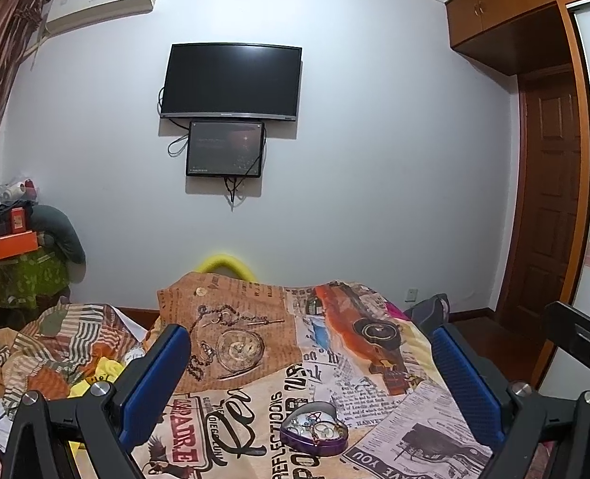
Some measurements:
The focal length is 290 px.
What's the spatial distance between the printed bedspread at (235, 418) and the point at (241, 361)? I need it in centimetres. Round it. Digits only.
26
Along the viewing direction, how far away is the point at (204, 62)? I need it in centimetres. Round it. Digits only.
129
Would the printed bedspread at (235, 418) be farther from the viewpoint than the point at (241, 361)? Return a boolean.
False
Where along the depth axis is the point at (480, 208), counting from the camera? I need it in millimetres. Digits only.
1812
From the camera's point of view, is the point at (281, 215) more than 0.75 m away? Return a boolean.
True
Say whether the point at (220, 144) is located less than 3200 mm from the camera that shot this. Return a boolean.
True
